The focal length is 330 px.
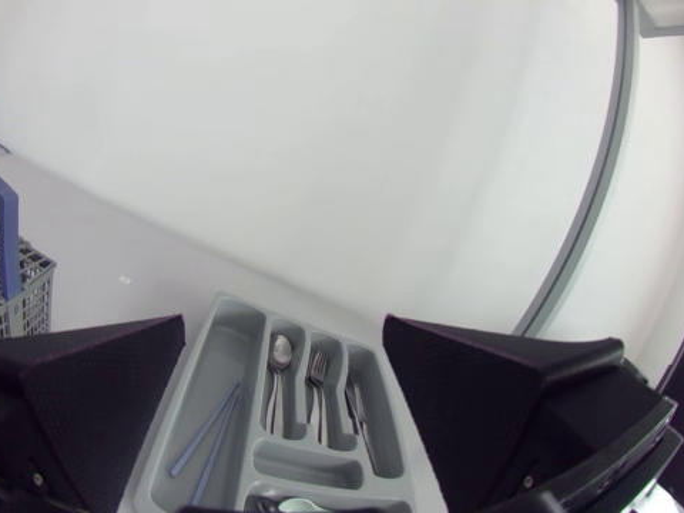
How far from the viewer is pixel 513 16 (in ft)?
1.991

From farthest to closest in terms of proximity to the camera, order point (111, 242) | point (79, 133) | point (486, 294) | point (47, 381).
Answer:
point (486, 294) > point (79, 133) > point (111, 242) > point (47, 381)

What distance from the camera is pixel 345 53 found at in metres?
0.620

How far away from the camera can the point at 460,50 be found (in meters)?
0.636

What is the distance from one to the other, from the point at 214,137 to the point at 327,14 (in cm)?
39.0

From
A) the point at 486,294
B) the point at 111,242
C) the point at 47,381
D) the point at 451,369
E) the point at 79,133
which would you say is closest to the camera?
the point at 47,381

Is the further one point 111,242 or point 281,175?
point 281,175

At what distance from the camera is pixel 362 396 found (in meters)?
0.476

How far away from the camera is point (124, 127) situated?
0.610 m

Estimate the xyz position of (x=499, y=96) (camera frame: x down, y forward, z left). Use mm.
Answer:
(-390, 680, -416)

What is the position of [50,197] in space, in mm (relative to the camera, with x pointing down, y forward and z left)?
(-131, 510, 660)

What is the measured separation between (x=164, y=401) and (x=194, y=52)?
0.707 meters

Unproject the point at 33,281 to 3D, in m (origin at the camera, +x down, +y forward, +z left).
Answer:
(0.027, 0.188, 0.267)

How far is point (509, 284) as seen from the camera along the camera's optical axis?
852 millimetres

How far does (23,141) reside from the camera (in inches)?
22.01

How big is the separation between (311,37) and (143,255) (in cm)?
59.1

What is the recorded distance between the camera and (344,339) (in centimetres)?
52.4

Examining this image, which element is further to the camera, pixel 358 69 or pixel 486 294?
pixel 486 294

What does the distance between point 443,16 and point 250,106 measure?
0.529 meters

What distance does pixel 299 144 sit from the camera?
0.678 m

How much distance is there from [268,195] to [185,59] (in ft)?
1.272

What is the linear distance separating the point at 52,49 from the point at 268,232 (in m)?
0.855

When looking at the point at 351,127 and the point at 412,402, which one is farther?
the point at 351,127
